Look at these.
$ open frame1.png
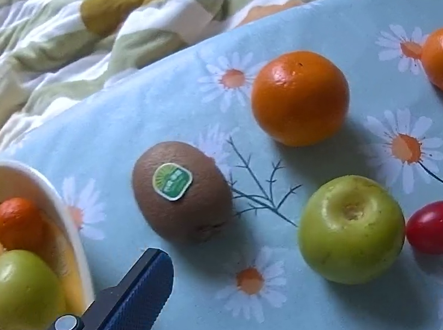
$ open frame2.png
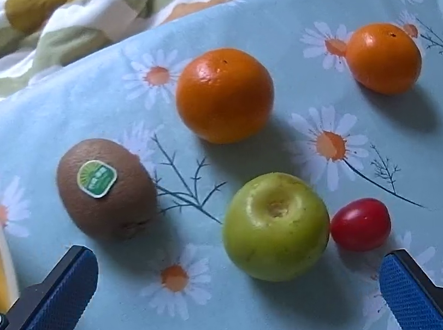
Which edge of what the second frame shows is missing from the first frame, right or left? Right
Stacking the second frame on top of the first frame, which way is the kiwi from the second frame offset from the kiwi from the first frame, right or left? Left
